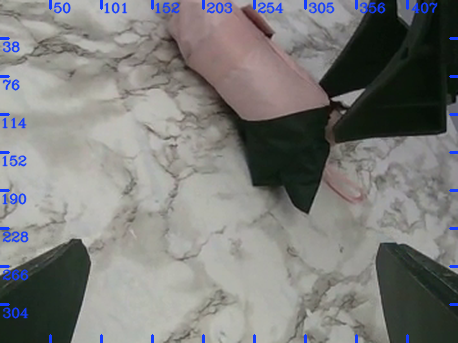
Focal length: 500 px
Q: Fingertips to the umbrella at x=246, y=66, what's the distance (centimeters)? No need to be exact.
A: roughly 26 cm
